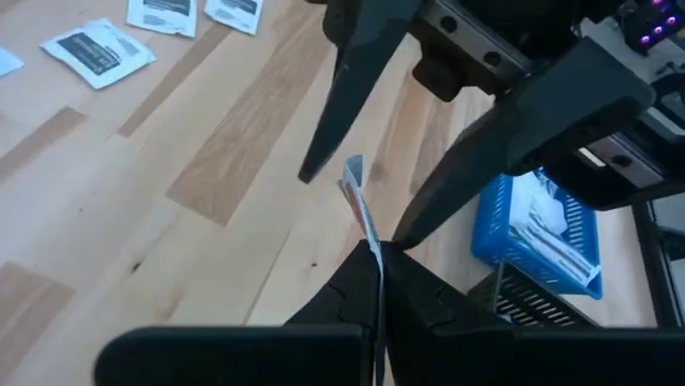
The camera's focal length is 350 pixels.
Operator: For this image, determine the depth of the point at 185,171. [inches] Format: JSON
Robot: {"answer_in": 10}
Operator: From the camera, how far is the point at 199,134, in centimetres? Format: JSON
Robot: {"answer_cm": 27}
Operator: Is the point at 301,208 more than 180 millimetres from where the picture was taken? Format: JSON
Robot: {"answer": true}
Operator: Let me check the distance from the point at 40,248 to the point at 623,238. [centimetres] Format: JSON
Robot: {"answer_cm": 61}
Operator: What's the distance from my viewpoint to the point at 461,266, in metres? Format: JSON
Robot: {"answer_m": 0.32}
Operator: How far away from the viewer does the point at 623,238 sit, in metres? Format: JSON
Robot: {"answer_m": 0.46}
